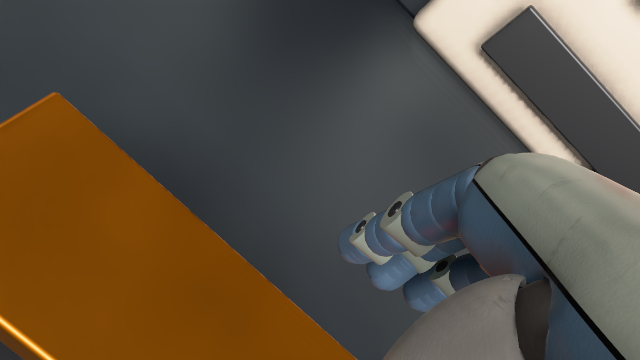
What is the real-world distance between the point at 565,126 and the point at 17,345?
0.875 metres

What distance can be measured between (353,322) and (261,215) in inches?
5.56

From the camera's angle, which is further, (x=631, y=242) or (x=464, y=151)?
(x=464, y=151)

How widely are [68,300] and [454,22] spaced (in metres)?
0.799

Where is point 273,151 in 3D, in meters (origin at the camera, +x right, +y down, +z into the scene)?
(-0.051, -0.031, 0.593)

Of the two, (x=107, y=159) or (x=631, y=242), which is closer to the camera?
(x=631, y=242)

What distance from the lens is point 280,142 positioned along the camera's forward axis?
60.7 centimetres

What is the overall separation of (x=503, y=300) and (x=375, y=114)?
0.690 metres

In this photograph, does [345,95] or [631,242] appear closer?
[631,242]

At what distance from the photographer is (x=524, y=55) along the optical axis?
0.871 m

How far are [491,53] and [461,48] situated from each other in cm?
6.1

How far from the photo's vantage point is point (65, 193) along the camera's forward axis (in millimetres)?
301

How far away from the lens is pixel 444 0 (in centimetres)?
90.1

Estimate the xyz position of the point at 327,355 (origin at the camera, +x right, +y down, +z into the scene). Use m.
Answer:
(0.005, 0.115, 0.356)

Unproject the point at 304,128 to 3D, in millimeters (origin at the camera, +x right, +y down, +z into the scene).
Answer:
(-18, -61, 645)

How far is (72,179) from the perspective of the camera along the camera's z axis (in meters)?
0.307

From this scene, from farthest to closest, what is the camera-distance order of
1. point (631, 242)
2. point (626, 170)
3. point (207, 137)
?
point (626, 170) > point (207, 137) > point (631, 242)

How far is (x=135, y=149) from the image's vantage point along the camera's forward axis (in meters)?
0.486

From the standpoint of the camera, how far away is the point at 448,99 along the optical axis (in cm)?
91.4

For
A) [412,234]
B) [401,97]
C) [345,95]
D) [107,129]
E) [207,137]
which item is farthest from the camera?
[401,97]

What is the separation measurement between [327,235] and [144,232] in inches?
11.27

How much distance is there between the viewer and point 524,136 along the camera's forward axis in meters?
0.982

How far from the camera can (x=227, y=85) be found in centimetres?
60.0
